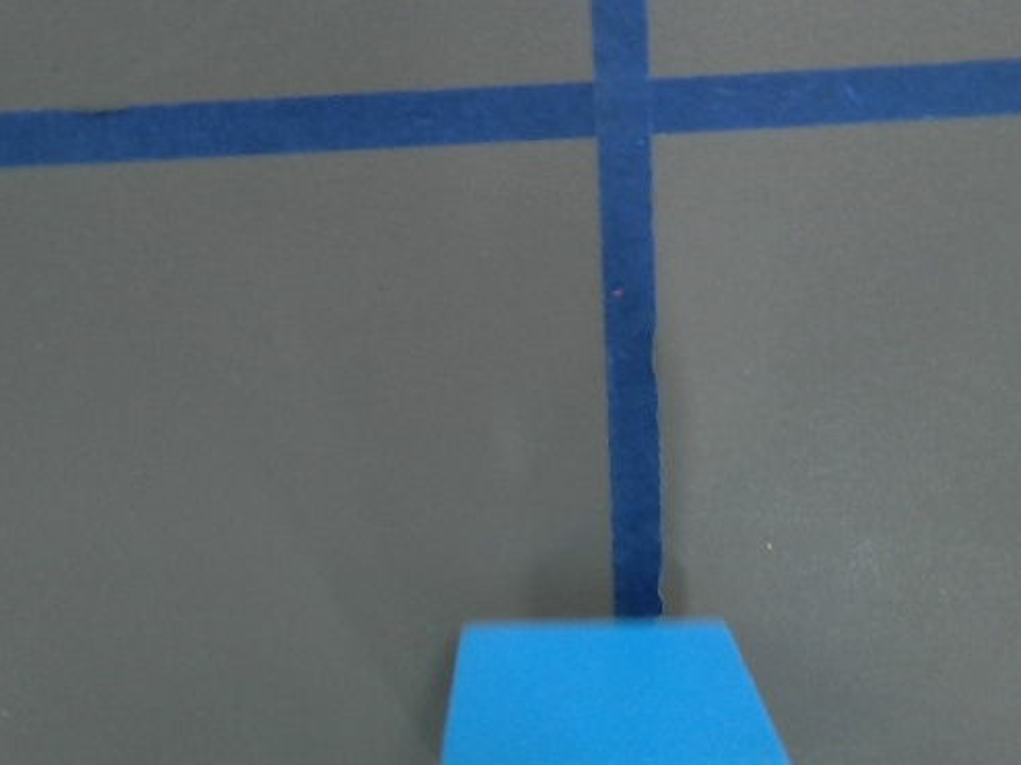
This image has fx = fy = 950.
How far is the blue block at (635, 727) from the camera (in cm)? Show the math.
Actual size ~ 4.7 cm
Edge pixels: (446, 727), (774, 727)
Apparent size = 774 - 446 = 328 px
Depth = focal length * actual size / apparent size = 950 * 4.7 / 328 = 13.6 cm
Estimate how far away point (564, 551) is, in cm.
18.9
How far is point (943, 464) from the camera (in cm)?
18.6
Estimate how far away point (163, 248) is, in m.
0.178
